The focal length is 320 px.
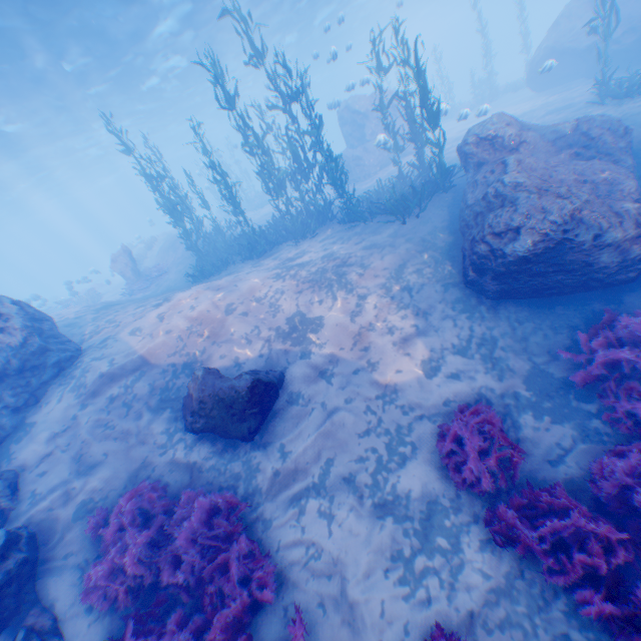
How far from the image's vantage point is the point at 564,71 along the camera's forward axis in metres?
18.8

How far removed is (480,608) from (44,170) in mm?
50073

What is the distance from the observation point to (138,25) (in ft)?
60.8

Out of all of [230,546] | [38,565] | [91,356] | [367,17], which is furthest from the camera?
[367,17]

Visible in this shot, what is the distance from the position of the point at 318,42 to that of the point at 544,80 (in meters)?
30.0

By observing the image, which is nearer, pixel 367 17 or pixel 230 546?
pixel 230 546

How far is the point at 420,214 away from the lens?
1071 centimetres

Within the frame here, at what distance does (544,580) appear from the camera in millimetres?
4078

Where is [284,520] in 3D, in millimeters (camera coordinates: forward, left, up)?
(5574, 618, -3475)

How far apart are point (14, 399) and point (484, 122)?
15142 mm

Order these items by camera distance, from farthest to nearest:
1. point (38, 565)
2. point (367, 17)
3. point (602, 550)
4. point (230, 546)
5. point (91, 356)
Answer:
1. point (367, 17)
2. point (91, 356)
3. point (38, 565)
4. point (230, 546)
5. point (602, 550)

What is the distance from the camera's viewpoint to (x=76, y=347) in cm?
1016

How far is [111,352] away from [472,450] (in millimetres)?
9376

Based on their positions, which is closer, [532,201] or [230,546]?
[230,546]

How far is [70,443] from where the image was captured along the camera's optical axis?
7391mm

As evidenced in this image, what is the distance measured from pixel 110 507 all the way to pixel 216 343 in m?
4.11

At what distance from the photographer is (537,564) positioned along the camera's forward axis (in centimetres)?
428

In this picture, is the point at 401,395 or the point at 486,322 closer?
the point at 401,395

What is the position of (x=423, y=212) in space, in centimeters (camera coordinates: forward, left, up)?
(1070, -343, 359)

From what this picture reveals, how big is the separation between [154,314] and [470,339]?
893cm

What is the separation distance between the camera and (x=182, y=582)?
507 cm

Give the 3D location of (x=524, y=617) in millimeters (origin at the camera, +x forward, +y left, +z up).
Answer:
(3879, -2467, -3594)

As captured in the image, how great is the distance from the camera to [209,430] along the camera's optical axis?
670 cm
